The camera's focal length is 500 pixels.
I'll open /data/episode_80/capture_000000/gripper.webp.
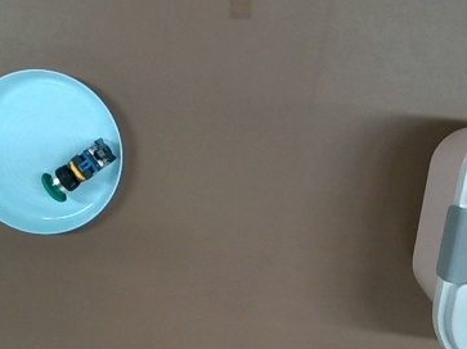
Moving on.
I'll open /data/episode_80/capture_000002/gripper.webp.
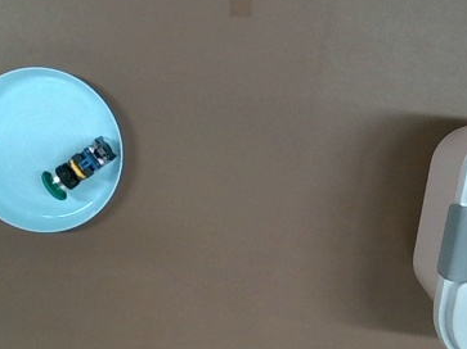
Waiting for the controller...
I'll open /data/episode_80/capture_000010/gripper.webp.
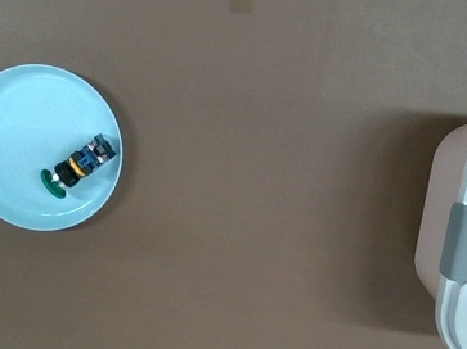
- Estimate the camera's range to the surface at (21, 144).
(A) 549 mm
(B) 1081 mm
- A
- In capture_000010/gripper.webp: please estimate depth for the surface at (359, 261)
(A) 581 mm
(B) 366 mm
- A
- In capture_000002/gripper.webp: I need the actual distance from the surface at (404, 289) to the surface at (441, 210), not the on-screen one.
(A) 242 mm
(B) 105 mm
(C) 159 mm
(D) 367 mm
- C
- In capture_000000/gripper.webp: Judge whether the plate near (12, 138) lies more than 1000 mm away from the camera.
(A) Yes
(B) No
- B
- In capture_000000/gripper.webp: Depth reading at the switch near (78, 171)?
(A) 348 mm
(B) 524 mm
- B
